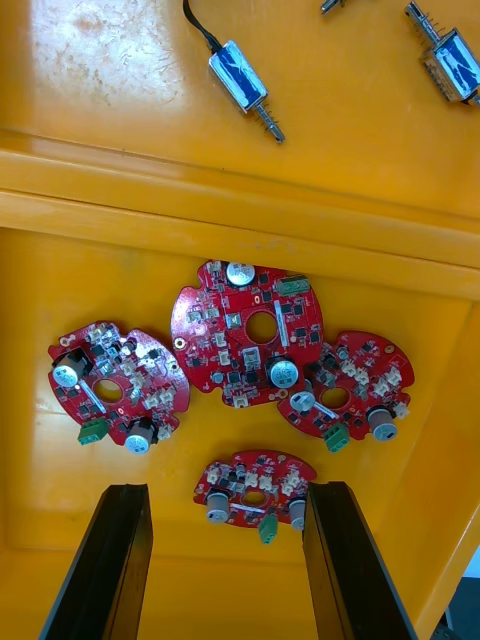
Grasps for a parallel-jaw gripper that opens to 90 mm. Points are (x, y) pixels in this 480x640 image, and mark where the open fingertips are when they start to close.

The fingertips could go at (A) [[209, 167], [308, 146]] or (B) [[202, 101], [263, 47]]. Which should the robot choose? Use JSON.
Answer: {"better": "B", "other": "slips"}

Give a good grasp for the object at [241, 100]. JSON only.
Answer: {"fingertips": [[223, 125], [278, 74]]}

